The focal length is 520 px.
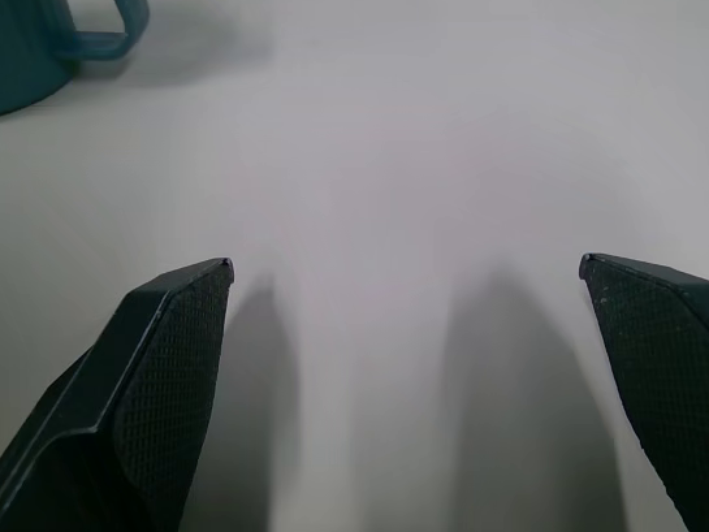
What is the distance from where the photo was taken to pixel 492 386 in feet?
0.34

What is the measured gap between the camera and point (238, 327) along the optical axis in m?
0.11

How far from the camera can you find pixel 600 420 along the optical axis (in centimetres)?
9.9

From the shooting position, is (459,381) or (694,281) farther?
(459,381)

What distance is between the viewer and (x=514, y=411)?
101 mm

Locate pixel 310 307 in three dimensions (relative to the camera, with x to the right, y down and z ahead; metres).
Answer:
(-0.010, 0.009, 0.117)

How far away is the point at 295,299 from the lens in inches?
4.65

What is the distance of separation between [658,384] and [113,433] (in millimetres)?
74

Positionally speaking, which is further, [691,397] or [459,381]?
[459,381]

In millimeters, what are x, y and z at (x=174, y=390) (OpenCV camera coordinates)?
(-25, 17, 71)

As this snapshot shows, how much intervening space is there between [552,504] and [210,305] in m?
0.07

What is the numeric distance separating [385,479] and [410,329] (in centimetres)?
3.2

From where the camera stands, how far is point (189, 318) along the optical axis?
7.8cm

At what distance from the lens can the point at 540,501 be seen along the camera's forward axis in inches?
3.58

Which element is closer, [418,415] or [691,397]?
[691,397]

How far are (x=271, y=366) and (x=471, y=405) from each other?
0.04 metres

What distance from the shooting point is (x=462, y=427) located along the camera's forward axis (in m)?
0.10

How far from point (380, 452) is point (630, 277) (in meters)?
0.05

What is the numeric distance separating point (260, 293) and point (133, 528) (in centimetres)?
6.1

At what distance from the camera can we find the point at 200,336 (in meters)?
0.08

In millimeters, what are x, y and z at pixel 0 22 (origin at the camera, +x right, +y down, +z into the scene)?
(-102, -70, 144)
